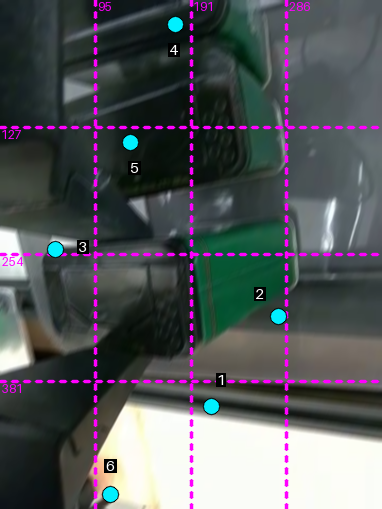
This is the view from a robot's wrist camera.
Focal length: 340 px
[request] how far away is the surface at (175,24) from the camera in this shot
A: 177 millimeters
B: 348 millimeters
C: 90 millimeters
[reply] C
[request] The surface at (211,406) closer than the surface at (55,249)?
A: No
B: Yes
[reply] A
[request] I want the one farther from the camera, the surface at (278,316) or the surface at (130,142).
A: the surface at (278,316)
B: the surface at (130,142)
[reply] A
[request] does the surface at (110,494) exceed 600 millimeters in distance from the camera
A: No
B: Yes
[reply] A
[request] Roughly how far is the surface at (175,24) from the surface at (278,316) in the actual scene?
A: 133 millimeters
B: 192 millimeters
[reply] A
